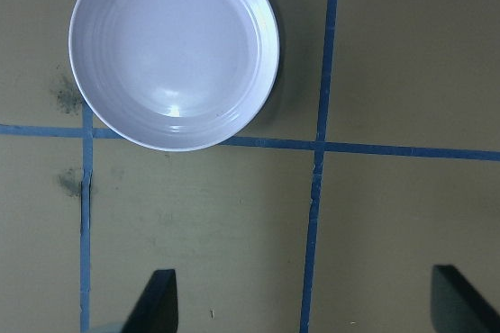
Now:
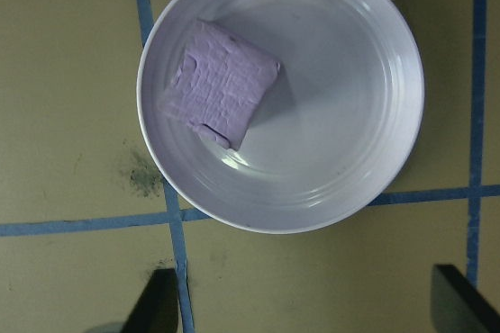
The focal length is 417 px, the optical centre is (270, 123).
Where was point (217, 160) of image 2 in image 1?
[126, 91]
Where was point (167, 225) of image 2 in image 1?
[80, 139]
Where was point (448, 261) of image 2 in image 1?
[296, 199]
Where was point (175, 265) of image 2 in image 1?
[82, 173]
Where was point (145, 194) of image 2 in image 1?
[67, 112]
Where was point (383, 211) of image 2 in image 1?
[249, 152]
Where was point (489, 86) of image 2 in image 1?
[336, 66]
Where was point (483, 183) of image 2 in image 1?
[326, 140]
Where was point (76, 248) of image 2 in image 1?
[5, 148]
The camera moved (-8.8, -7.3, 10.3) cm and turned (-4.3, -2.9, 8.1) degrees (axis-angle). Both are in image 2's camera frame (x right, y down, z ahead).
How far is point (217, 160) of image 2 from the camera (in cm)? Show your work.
Match in image 1: (126, 91)
Lens distortion: small
With the camera's turn undone = (126, 91) rotated by (4.3, 2.9, -8.1) degrees = (143, 79)
Parallax in y = 79 - 160 = -81 px
Pixels from centre = 79 - 123 = -44 px
Depth = (focal length * move down - pixels from centre * move ahead) / parallax = (417 * (-7.3) - (-44) * 10.3) / (-81) = (-3044.1 - (-453.2)) / (-81) = -2590.9 / (-81) = 32.0 cm
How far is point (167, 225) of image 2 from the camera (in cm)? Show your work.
Match in image 1: (80, 139)
Lens distortion: small
With the camera's turn undone = (80, 139) rotated by (4.3, 2.9, -8.1) degrees = (107, 132)
Parallax in y = 132 - 225 = -93 px
Pixels from centre = 132 - 123 = 9 px
Depth = (focal length * move down - pixels from centre * move ahead) / parallax = (417 * (-7.3) - 9 * 10.3) / (-93) = (-3044.1 - 92.7) / (-93) = -3136.8 / (-93) = 33.7 cm
